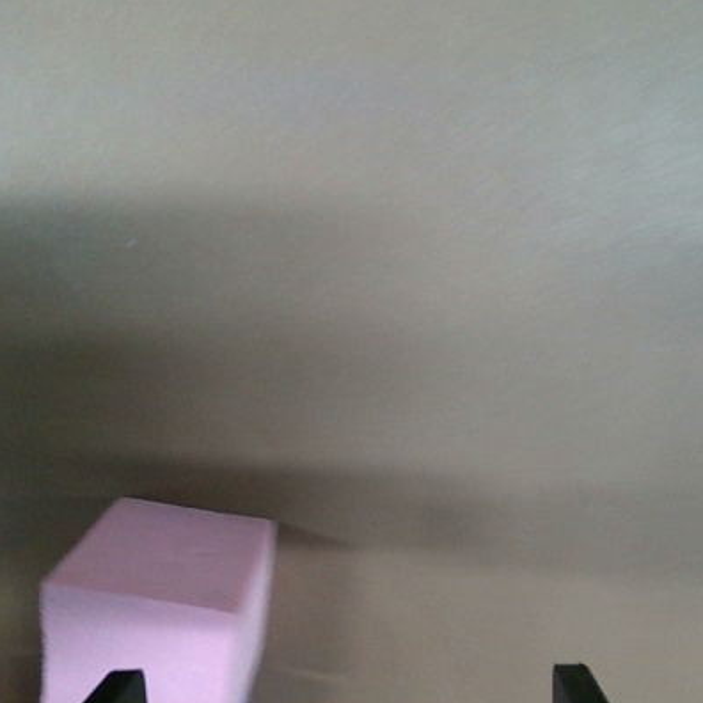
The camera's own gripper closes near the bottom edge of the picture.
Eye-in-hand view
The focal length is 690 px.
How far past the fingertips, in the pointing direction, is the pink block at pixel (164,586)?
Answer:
4.9 centimetres from the fingertips.
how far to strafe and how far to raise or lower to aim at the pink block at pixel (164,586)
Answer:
6.1 centimetres to the left and 0.4 centimetres up.
